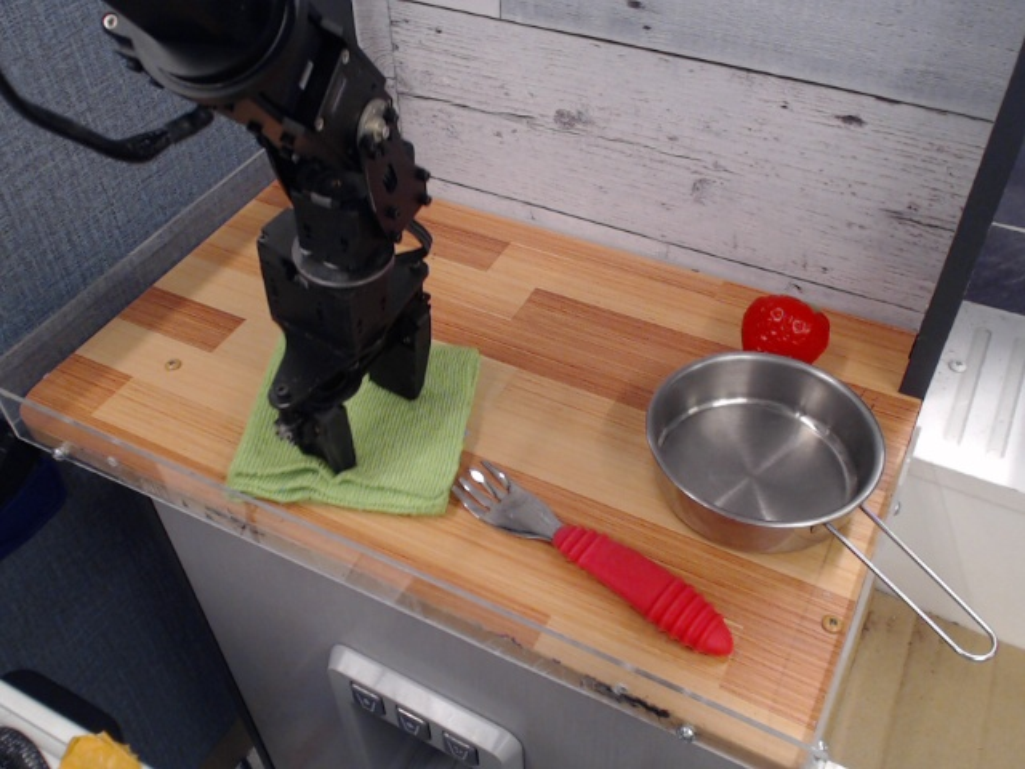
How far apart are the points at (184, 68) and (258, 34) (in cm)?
2.2
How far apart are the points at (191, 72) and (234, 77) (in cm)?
1.1
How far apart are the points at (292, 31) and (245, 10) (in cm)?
1.6
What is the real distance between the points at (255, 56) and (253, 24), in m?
0.008
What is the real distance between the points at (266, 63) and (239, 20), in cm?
1.7
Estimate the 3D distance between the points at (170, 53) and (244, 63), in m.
0.021
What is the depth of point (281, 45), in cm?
25.4
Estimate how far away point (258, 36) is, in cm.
24.9
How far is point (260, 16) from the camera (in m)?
0.249
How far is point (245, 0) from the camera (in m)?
0.241
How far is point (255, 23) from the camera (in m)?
0.247
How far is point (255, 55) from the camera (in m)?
0.250
